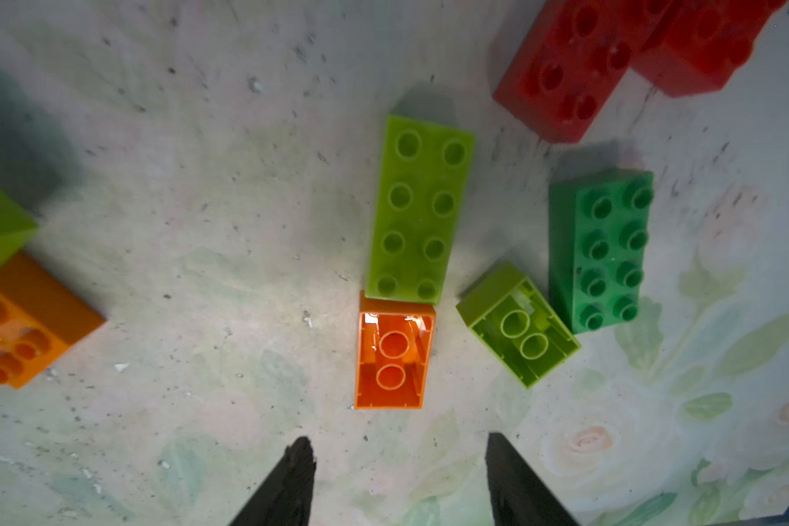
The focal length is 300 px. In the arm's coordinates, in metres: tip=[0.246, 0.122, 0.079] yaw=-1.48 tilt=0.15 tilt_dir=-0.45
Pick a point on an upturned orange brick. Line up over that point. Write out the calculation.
Upturned orange brick: at (393, 353)
Spot straight below the gripper: (387, 364)
Error right in the picture ~ 0.003 m
Error up in the picture ~ 0.006 m
Picture right, in the arm's axes = (cos(yaw), sin(yaw)) = (cos(-1.48), sin(-1.48)) = (0.091, -0.996)
Picture up, in the arm's axes = (-sin(yaw), cos(yaw)) = (0.996, 0.091)
Move = error right * picture right + error up * picture up = 0.003 * (0.091, -0.996) + 0.006 * (0.996, 0.091) = (0.006, -0.002) m
Target = tip + move = (0.246, 0.122) + (0.006, -0.002) = (0.252, 0.120) m
Distance to move = sqrt(0.006**2 + (-0.002)**2) = 0.006 m
Already lined up (within 0.02 m)? 0.006 < 0.02, so yes
